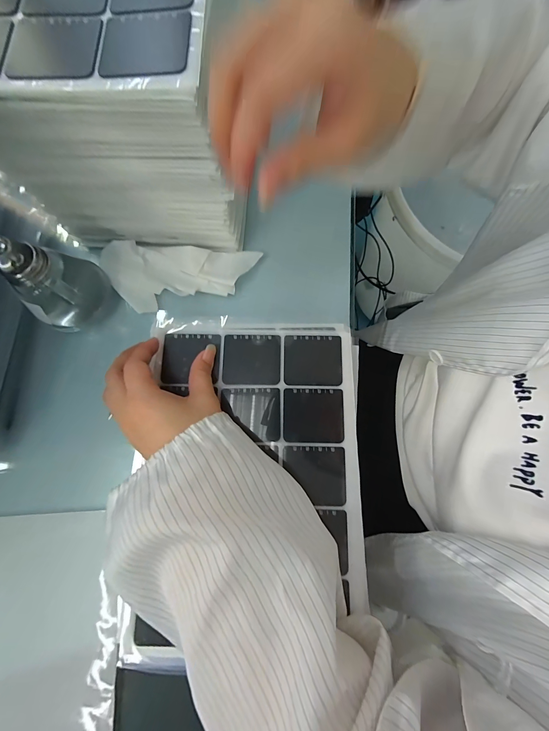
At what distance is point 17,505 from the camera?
0.281 metres

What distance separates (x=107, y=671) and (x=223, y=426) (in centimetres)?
24.4

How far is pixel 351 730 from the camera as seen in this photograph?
15.8 cm

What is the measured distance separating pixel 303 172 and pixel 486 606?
0.315m

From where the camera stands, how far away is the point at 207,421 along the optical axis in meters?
0.213

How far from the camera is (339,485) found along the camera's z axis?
0.826 ft

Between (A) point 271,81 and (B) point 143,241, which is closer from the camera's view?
(A) point 271,81

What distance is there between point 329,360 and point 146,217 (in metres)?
0.236

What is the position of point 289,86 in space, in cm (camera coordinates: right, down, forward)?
(0.7, -13.0, 13.4)

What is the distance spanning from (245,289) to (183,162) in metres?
0.131

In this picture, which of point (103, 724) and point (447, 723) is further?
point (103, 724)

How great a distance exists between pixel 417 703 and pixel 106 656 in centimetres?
25.2

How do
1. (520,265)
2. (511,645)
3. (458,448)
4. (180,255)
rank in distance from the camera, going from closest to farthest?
1. (511,645)
2. (520,265)
3. (458,448)
4. (180,255)

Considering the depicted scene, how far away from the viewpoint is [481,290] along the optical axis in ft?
0.840

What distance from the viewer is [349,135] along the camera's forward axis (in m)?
0.157

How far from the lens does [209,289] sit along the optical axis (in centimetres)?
32.4

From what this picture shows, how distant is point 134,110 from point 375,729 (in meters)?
0.402

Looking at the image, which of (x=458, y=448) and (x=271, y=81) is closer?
(x=271, y=81)

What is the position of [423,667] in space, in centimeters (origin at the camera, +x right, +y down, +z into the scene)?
(10.3, 20.9, 19.8)

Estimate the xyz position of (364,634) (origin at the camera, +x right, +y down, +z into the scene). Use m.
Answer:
(0.067, 0.199, 0.211)

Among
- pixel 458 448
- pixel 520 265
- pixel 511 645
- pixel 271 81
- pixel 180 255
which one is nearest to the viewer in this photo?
pixel 271 81

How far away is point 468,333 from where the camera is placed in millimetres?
260

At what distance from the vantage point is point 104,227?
1.027 ft
